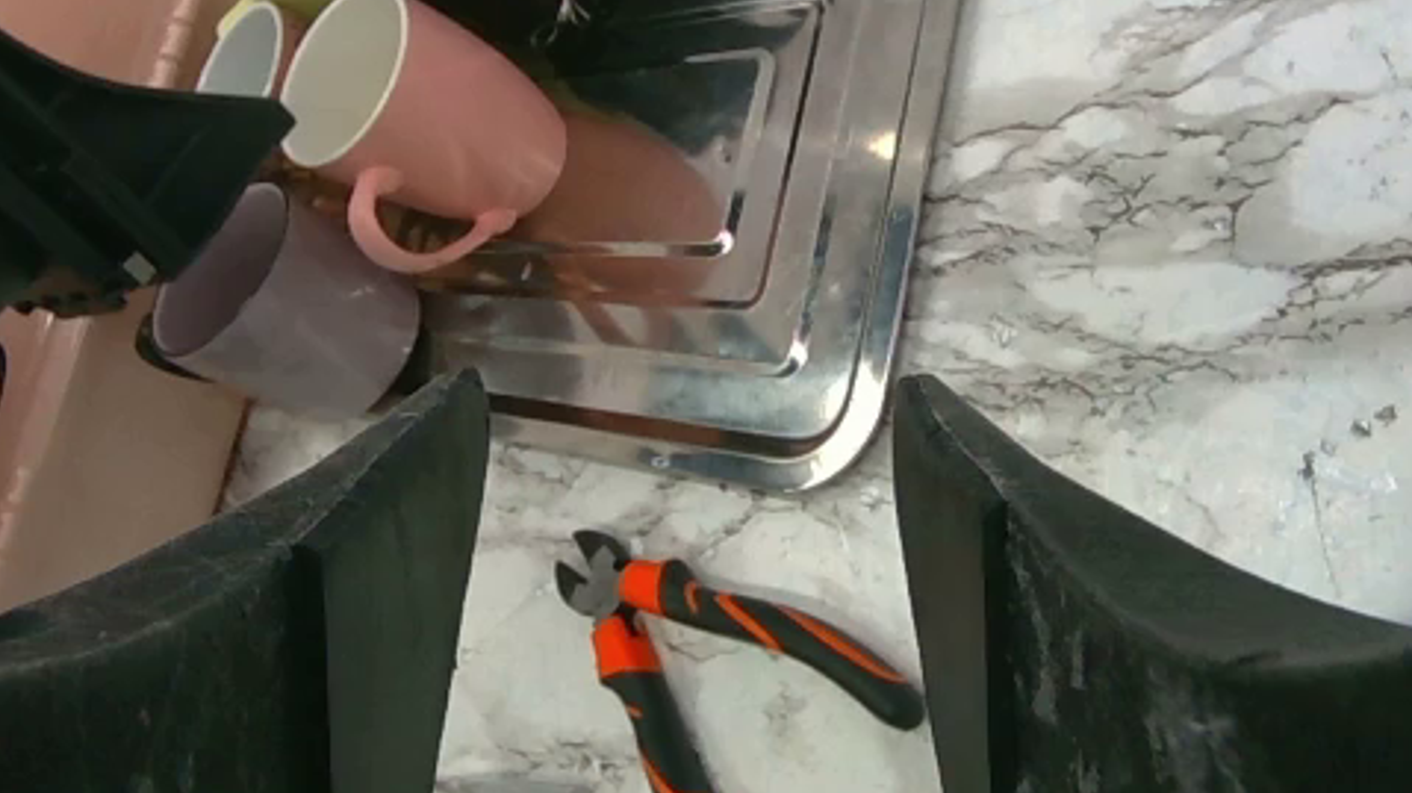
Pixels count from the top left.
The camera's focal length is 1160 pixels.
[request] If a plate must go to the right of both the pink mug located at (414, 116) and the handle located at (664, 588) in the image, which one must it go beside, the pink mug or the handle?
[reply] The handle
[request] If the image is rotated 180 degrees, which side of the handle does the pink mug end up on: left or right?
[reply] Right
